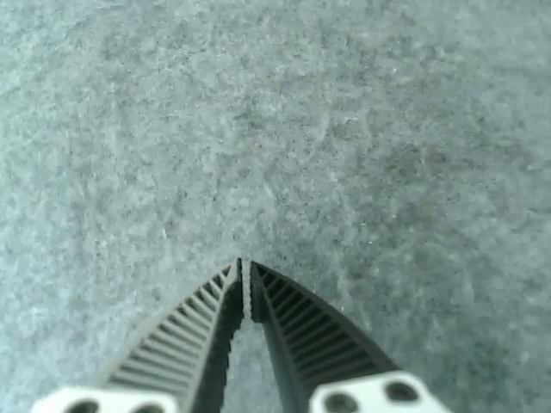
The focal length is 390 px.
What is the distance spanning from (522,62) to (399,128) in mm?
60

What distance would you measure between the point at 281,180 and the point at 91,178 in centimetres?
8.5

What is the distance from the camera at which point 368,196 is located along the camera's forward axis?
0.158 m

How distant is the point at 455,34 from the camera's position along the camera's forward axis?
0.565 feet

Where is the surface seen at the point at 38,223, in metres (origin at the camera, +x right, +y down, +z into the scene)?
(-0.104, 0.007, 0.173)

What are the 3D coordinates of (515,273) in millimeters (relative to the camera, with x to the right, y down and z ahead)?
(89, 24, 144)

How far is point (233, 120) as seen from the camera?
0.174 m

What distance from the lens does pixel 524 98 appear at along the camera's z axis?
16.1 centimetres

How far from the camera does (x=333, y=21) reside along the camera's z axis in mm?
182

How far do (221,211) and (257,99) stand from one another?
54 mm

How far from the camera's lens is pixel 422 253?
0.490ft

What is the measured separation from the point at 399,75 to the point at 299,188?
6.7cm

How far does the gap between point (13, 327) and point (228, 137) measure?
12.0 centimetres

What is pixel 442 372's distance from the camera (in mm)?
138

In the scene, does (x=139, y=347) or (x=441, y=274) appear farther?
(x=441, y=274)

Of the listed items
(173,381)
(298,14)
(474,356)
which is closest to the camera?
(173,381)

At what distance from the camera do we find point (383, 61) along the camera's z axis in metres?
0.173

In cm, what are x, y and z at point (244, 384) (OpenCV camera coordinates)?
(-1.1, 6.6, 14.6)

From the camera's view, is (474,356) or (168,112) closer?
(474,356)

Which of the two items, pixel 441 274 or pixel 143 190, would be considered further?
pixel 143 190

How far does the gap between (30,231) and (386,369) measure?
161 mm

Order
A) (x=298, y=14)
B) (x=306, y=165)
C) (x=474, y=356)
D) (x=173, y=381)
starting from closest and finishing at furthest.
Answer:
1. (x=173, y=381)
2. (x=474, y=356)
3. (x=306, y=165)
4. (x=298, y=14)

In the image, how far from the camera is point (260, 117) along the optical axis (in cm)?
17.3
